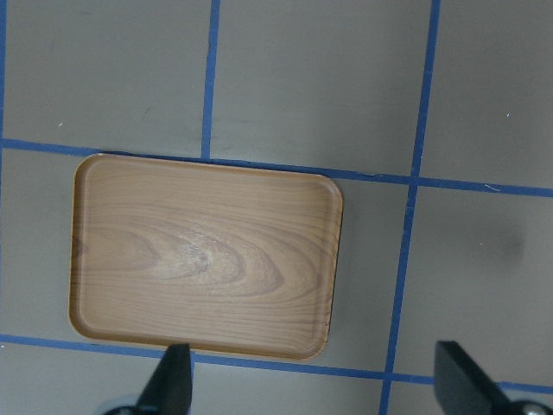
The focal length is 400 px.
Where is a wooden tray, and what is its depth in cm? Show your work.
Pixel: (210, 257)
Edge pixels: (72, 243), (335, 269)
Size in the image = sqrt((335 - 72)^2 + (269 - 243)^2) = 264 px
True size ≈ 31.3 cm
Depth = focal length * true size / size in the image = 400 * 31.3 / 264 = 47.4 cm
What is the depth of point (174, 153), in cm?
46.6
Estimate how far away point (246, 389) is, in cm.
49.8
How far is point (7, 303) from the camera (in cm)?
48.9
